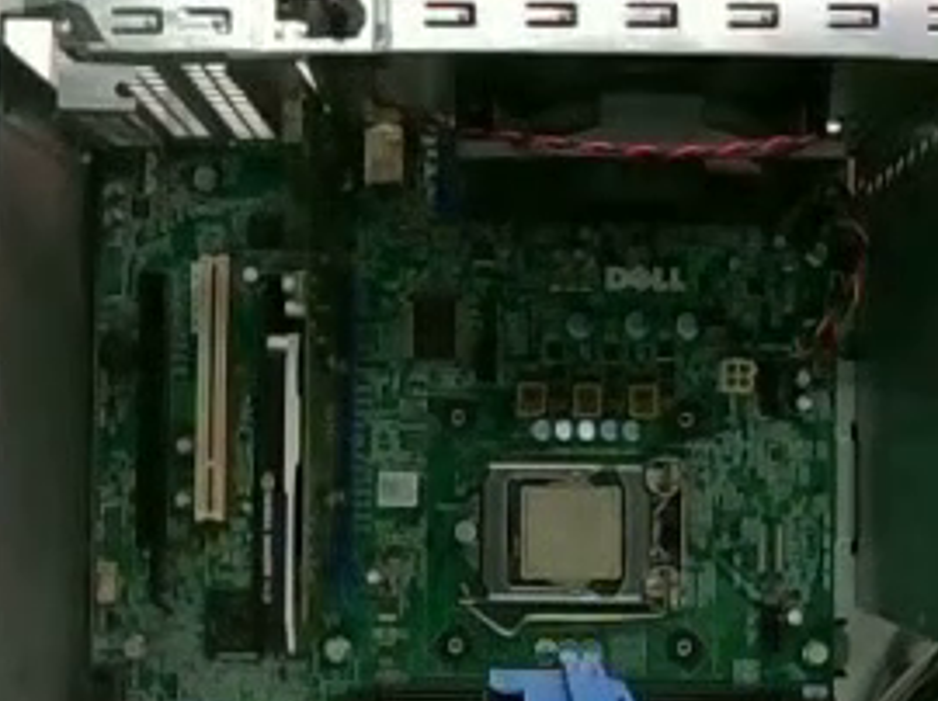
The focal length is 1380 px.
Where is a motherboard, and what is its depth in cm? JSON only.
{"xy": [429, 438], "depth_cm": 45.0}
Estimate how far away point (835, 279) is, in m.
0.451
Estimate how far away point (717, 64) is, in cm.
30.3
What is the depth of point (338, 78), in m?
0.366
